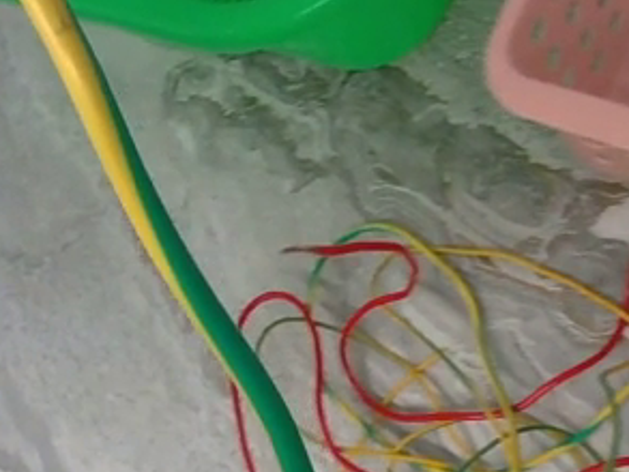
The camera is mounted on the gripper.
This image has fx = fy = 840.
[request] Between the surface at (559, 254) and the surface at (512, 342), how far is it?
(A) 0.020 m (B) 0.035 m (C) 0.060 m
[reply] B
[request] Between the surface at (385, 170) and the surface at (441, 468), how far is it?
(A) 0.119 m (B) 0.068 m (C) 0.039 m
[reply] A
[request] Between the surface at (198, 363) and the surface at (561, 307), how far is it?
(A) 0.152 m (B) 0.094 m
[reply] A
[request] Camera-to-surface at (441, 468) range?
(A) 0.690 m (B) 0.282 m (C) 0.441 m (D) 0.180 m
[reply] B
